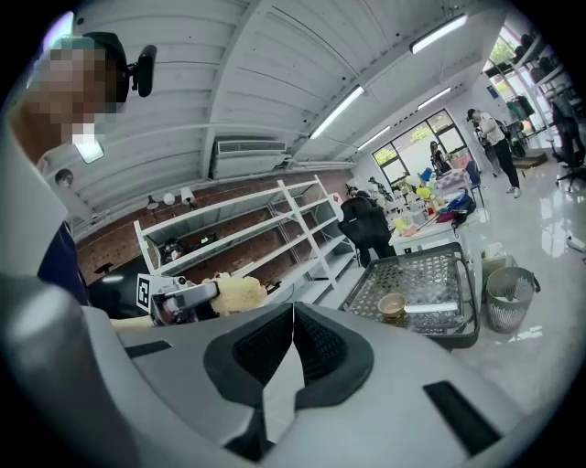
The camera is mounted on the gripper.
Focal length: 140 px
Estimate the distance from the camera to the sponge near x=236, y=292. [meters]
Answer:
Its depth is about 0.18 m.
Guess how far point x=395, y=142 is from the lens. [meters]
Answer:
It's about 3.65 m away.
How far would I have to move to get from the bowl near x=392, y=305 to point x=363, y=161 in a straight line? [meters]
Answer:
Close to 5.57 m.
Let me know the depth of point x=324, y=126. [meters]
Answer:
Point x=324, y=126 sits about 1.90 m away.
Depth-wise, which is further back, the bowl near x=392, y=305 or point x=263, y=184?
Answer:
point x=263, y=184
